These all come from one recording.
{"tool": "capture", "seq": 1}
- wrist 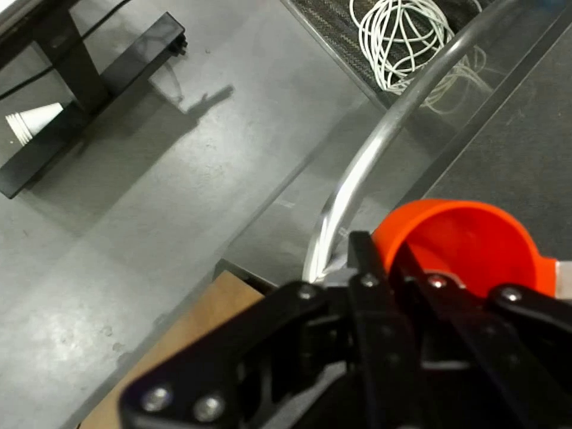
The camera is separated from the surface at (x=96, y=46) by 111 centimeters.
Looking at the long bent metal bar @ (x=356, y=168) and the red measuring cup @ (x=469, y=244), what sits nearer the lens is the red measuring cup.
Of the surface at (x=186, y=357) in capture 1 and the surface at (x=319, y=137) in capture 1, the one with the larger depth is the surface at (x=319, y=137) in capture 1.
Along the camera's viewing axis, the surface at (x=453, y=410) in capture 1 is 8 centimeters out.
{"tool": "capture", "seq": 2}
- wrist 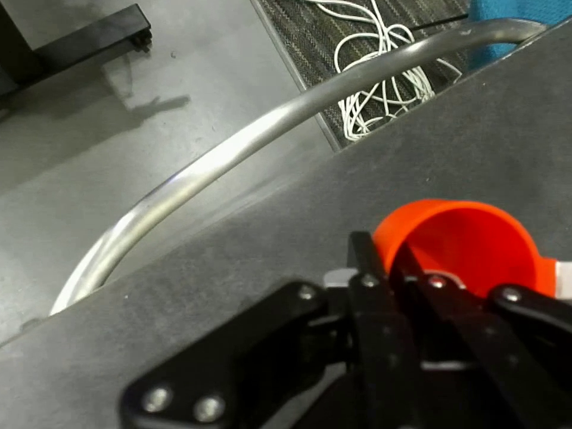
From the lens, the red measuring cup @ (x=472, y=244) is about 18 centimeters away.
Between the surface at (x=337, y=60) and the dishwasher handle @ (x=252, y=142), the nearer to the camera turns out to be the dishwasher handle @ (x=252, y=142).
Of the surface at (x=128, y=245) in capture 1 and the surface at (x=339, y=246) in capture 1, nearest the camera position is the surface at (x=339, y=246) in capture 1.
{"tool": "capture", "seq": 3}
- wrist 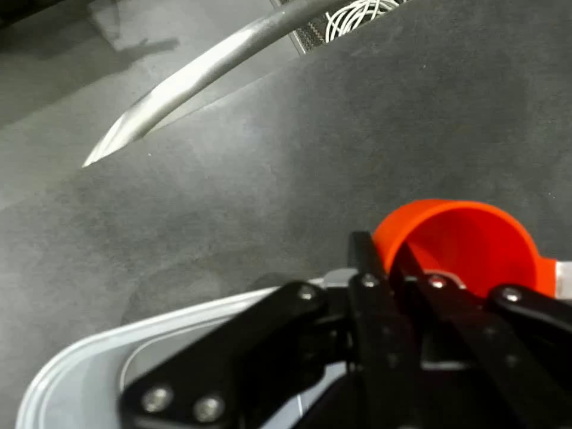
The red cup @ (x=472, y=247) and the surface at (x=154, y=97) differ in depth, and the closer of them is the red cup @ (x=472, y=247).
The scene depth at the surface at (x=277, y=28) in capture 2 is 120 centimeters.
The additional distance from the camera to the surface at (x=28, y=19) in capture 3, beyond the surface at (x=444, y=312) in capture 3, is 90 centimeters.
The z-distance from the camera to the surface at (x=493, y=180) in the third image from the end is 38 centimeters.
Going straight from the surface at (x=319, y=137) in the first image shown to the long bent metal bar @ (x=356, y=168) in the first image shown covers 82 centimeters.
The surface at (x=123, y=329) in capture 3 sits 19 centimeters from the camera.
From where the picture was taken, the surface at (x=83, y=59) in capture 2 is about 100 centimeters away.
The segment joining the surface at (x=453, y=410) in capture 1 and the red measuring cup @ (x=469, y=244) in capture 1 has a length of 12 centimeters.
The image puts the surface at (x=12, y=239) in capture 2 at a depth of 99 centimeters.
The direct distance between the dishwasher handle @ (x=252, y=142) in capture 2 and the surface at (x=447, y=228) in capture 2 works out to 22 centimeters.
